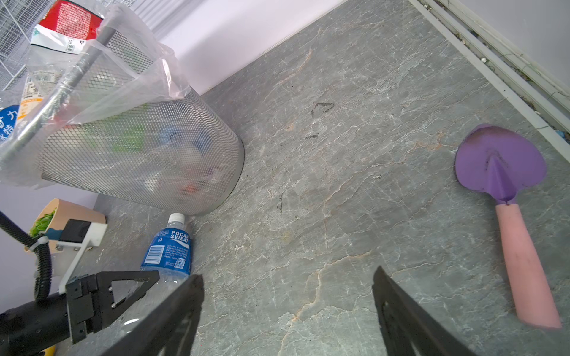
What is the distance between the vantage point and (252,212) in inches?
15.05

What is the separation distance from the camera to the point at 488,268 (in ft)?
0.698

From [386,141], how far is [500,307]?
0.709ft

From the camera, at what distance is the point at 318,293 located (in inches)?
10.88

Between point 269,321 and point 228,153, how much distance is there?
28.3 cm

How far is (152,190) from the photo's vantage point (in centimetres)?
32.7

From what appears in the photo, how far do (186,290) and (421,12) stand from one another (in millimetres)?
549

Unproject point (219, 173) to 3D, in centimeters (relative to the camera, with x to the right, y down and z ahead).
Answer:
(-13.5, 0.4, 39.4)

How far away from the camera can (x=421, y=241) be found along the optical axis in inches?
9.74

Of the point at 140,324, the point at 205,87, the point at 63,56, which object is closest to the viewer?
the point at 140,324

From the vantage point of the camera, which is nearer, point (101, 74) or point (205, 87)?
point (101, 74)

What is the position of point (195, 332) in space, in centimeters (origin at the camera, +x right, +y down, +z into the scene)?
(-4.1, 6.7, 8.9)

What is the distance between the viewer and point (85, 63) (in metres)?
0.206

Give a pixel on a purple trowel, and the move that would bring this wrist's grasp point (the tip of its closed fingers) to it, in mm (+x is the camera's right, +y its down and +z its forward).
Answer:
(499, 166), offset (237, -56, 129)

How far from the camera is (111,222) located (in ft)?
2.030

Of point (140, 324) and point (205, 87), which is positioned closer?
point (140, 324)

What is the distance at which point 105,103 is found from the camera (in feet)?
0.726

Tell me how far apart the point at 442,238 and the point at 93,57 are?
1.425 ft
